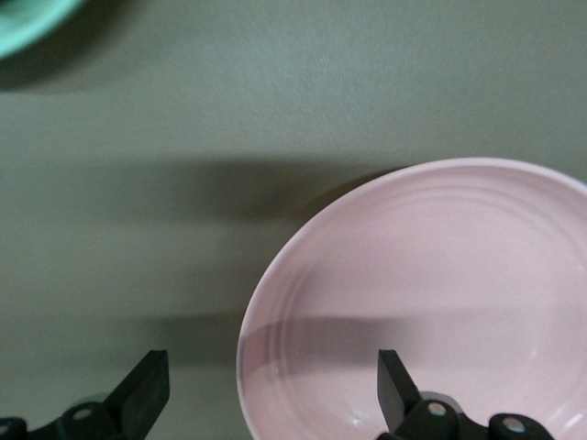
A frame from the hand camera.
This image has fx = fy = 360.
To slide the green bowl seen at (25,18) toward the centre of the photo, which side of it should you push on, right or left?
left

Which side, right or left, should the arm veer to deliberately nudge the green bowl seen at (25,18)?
left

